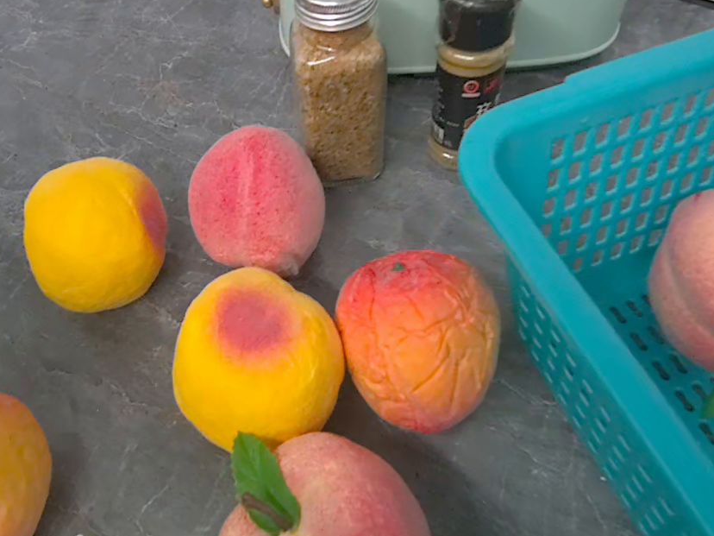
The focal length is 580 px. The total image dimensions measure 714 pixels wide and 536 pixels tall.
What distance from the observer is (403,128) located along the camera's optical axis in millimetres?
398

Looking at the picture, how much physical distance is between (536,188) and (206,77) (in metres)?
0.277

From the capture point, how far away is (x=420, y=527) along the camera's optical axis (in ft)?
0.672

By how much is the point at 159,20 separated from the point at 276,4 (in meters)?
0.134

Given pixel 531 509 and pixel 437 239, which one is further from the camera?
pixel 437 239

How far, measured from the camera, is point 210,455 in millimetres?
272

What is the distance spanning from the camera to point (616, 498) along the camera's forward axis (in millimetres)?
269

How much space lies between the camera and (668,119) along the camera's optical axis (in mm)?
278

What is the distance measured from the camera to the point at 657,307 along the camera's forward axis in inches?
11.27

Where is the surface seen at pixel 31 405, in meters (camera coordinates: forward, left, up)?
(0.283, 0.173, -0.068)

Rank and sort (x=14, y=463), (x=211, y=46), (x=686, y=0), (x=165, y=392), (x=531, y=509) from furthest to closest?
1. (x=686, y=0)
2. (x=211, y=46)
3. (x=165, y=392)
4. (x=531, y=509)
5. (x=14, y=463)

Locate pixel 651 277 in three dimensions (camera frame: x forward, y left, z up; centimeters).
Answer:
(29.1, -13.1, -0.4)

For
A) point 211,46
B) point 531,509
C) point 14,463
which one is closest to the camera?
point 14,463

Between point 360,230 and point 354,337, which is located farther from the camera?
point 360,230

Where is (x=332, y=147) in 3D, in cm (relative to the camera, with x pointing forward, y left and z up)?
(34.2, 1.7, 6.7)

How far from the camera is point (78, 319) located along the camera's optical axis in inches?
12.31

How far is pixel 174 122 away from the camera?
1.330 ft

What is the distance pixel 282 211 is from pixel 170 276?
9.5 centimetres

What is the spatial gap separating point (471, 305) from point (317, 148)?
0.144 m

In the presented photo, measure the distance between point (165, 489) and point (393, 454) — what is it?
108 mm

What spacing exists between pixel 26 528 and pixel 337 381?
14.1cm

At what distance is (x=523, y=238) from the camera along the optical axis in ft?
0.692

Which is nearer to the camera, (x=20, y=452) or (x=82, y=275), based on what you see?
(x=20, y=452)
